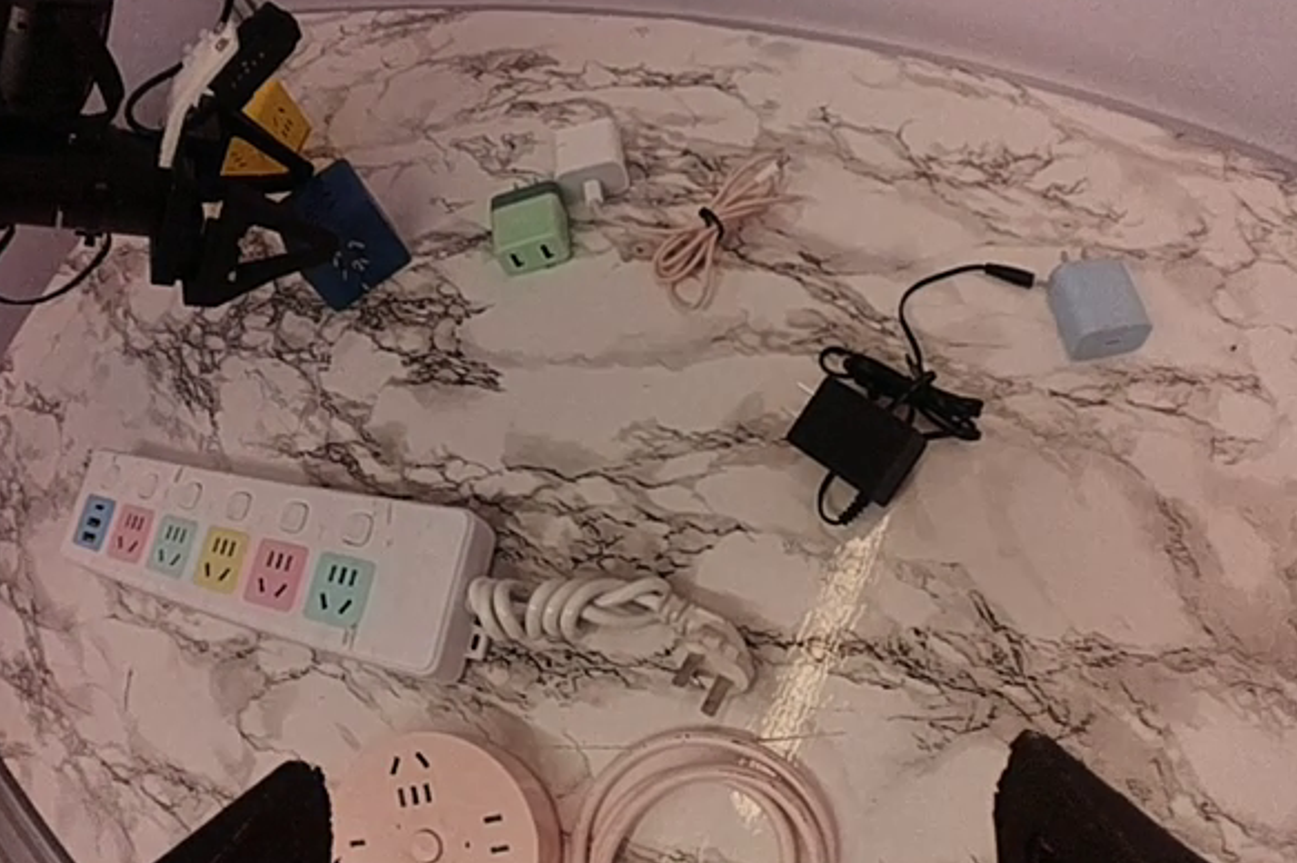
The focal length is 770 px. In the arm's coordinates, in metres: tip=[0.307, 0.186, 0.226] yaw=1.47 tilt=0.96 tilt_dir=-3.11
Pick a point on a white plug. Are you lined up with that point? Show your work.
White plug: at (592, 174)
Where the gripper would land if lowered straight down: (758, 805)
Offset right in the picture ≈ -0.069 m
Offset up in the picture ≈ 0.336 m
Picture right, in the arm's axes = (cos(yaw), sin(yaw)) = (cos(1.47), sin(1.47)) = (0.101, 0.995)
Picture up, in the arm's axes = (-sin(yaw), cos(yaw)) = (-0.995, 0.101)
Move = offset right × picture right + offset up × picture up = -0.069 × (0.101, 0.995) + 0.336 × (-0.995, 0.101) = (-0.341, -0.035) m
New position = tip + move = (0.307, 0.186) + (-0.341, -0.035) = (-0.034, 0.151) m
Distance to move = √((-0.341)² + (-0.035)²) = 0.343 m
Lined up (within 0.02 m)? 0.343 ≥ 0.02, so no
